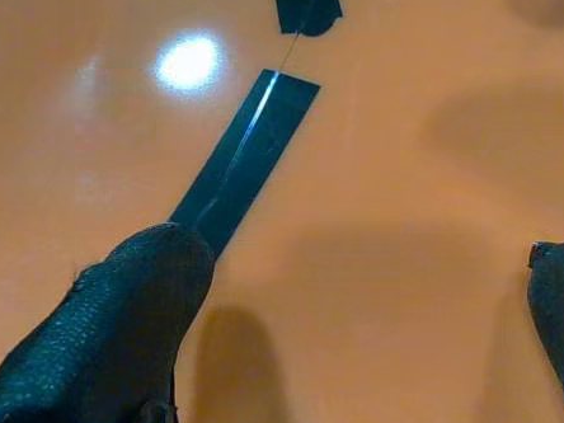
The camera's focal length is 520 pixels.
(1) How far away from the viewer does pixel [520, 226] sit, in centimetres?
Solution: 10.8 cm
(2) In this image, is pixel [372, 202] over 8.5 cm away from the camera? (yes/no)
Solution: yes
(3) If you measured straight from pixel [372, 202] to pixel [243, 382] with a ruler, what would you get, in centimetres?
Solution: 5.0 cm
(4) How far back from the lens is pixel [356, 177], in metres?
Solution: 0.128 m
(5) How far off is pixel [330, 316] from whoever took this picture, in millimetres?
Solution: 114 mm
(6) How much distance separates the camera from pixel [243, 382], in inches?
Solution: 4.4 in
